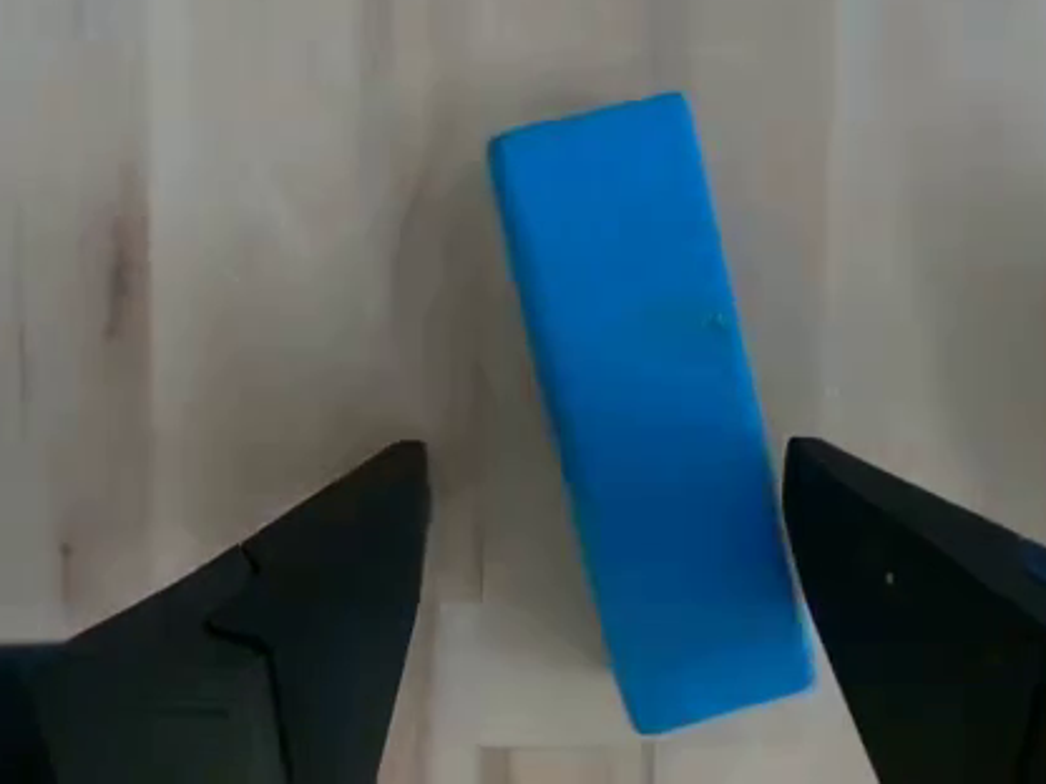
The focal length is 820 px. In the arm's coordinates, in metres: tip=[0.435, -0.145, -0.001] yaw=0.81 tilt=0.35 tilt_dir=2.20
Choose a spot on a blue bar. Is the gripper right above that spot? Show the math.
Blue bar: at (652, 405)
Where the gripper would land: (615, 473)
Error right in the image ≈ 0.002 m
Error up in the image ≈ 0.011 m
Image right, in the arm's axes = (cos(yaw), sin(yaw)) = (cos(0.81), sin(0.81)) = (0.689, 0.724)
Image up, in the arm's axes = (-sin(yaw), cos(yaw)) = (-0.724, 0.689)
Move = error right × image right + error up × image up = 0.002 × (0.689, 0.724) + 0.011 × (-0.724, 0.689) = (-0.007, 0.009) m
Target = tip + move = (0.435, -0.145) + (-0.007, 0.009) = (0.428, -0.136) m
Distance to move = √((-0.007)² + 0.009²) = 0.011 m
Lined up (within 0.02 m)? 0.011 < 0.02, so yes
